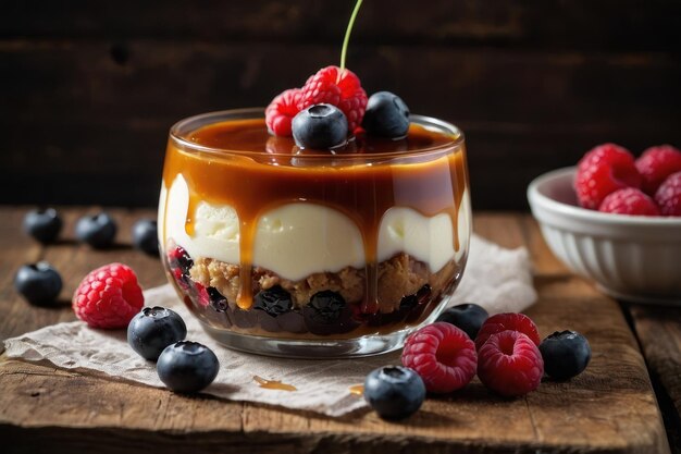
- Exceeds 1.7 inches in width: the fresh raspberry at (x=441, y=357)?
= no
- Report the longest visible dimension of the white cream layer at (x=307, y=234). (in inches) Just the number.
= 3.2
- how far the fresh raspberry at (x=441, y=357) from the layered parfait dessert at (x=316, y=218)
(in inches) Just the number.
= 2.0
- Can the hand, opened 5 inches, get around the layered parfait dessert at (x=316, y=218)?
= yes
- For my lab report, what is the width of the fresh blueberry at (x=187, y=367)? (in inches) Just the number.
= 0.6
